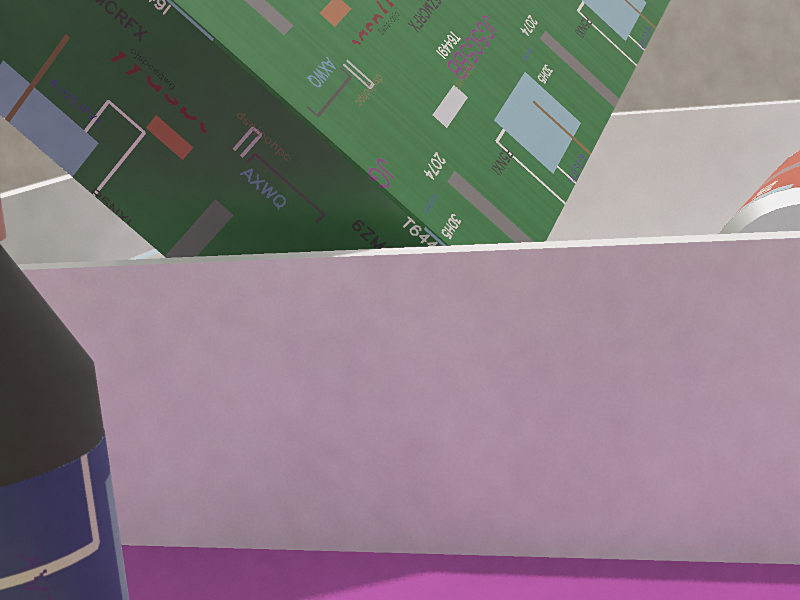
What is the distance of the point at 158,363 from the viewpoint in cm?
41.8

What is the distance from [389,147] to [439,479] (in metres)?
0.08

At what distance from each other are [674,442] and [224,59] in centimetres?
14.0

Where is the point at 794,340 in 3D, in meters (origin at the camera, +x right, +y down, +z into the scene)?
(0.087, 0.009, 0.360)

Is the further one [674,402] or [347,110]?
[347,110]

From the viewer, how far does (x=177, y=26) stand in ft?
1.29

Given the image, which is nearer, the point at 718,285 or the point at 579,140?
the point at 718,285

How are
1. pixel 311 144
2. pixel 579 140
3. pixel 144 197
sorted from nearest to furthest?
pixel 311 144, pixel 144 197, pixel 579 140

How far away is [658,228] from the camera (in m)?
0.66

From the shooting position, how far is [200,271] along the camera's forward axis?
0.41 m

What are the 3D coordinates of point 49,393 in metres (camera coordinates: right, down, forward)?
(-0.054, 0.014, 0.254)

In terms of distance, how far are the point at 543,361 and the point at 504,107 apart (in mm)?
100

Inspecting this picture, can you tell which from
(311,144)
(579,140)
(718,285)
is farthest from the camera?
(579,140)

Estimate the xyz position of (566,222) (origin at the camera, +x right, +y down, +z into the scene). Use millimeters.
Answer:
(69, -32, 676)

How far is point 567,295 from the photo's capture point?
14.79 inches

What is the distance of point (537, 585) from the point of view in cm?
37.5

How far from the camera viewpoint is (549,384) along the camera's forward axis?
0.38m

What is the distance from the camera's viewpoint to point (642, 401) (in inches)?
14.77

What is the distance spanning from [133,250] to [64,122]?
26.6 centimetres

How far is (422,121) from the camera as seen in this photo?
427 mm

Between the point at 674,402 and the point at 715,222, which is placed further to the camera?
the point at 715,222

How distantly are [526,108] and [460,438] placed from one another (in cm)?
11.3

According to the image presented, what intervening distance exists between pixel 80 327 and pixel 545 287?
0.411ft
